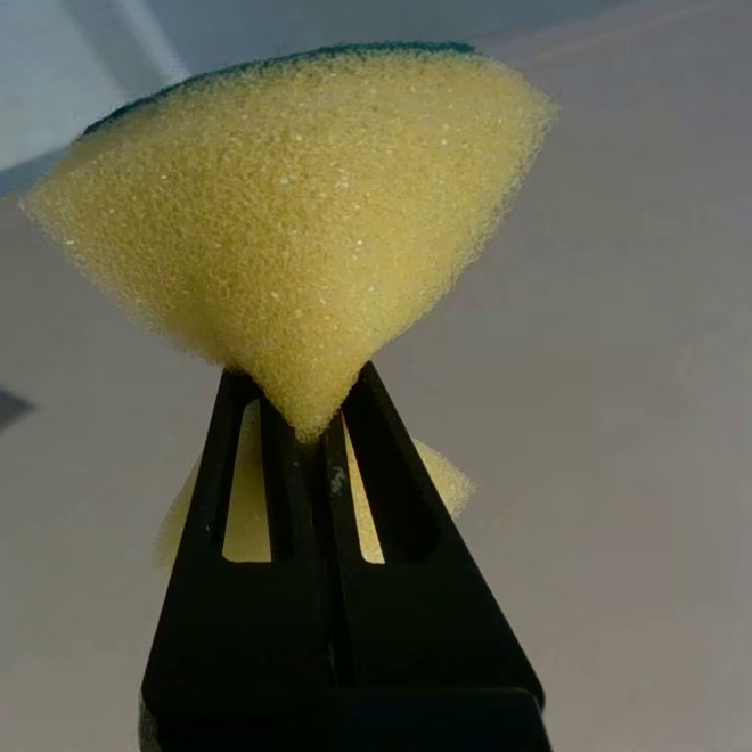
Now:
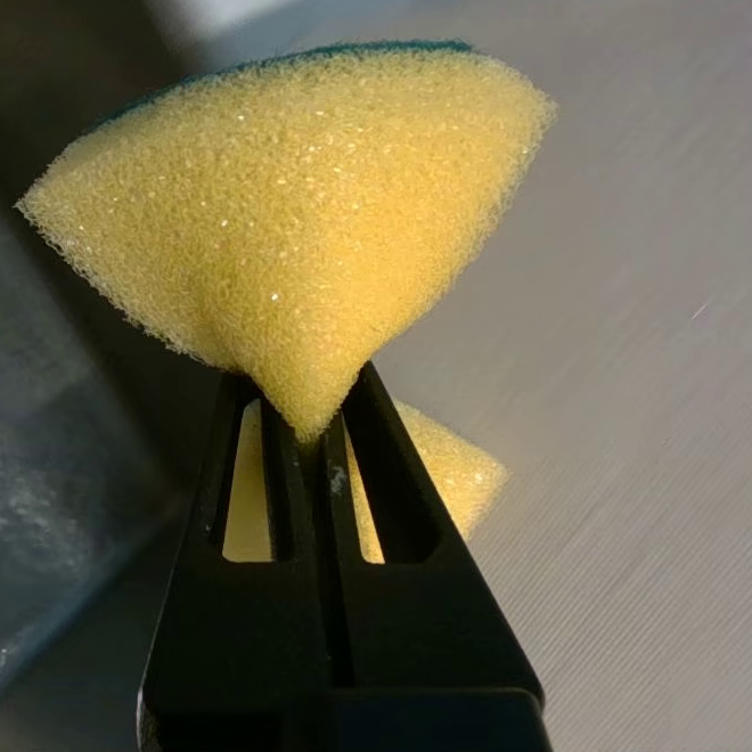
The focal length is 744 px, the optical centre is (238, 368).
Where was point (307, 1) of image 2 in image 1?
[55, 160]
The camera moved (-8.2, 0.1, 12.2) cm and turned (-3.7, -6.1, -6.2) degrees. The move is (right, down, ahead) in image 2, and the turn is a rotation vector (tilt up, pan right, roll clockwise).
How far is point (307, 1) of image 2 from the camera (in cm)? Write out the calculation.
In image 1: (55, 160)
Lens distortion: small
Corrected for the turn = (55, 160) rotated by (3.7, 6.1, 6.2) degrees = (160, 97)
Parallax in x = 160 − 307 = -147 px
Pixels from centre = 160 − 238 = -78 px
Depth = (focal length × move right − pixels from centre × move ahead) / parallax = (744 × (-8.2) − (-78) × 12.2) / (-147) = (-6100.8 − (-951.6)) / (-147) = -5149.2 / (-147) = 35.0 cm
